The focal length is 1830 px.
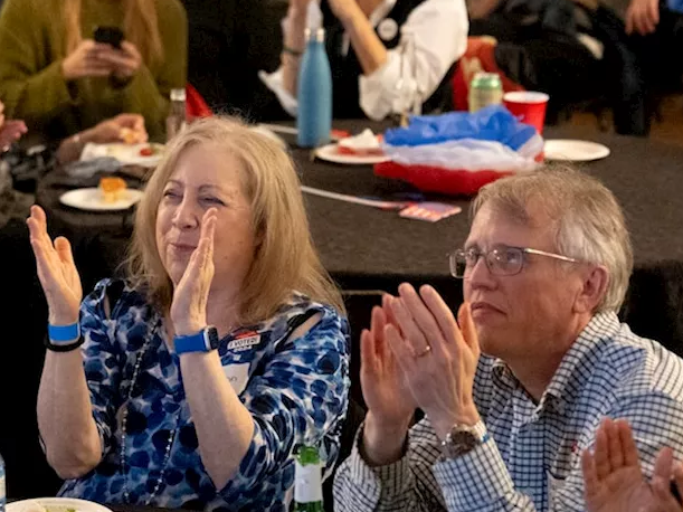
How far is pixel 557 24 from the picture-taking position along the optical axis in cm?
696

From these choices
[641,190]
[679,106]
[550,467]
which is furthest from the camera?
[679,106]

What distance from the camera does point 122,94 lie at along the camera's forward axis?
521 centimetres

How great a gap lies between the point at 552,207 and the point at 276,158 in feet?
1.79

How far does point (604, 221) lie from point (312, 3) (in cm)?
260

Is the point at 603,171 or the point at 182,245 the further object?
the point at 603,171

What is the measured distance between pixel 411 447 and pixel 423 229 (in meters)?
1.51

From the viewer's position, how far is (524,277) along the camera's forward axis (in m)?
2.45

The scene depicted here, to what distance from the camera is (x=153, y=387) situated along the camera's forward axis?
110 inches

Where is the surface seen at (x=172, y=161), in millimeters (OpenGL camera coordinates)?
(-264, 148, -2852)

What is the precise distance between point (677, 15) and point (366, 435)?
18.3 feet

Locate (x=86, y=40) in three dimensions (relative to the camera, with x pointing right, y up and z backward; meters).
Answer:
(-0.74, 0.62, -5.25)

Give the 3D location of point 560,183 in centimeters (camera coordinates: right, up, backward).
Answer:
(30, 10, -252)

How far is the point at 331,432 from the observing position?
109 inches

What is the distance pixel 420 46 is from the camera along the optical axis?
5174mm

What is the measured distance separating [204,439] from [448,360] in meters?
0.50

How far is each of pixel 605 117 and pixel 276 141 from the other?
224 inches

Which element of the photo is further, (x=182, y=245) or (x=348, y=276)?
(x=348, y=276)

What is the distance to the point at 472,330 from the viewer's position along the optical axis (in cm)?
230

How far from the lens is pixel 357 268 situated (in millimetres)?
3618

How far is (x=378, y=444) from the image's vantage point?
2356 millimetres

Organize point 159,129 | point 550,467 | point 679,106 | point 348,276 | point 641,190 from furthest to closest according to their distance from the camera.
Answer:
point 679,106 > point 159,129 > point 641,190 > point 348,276 > point 550,467
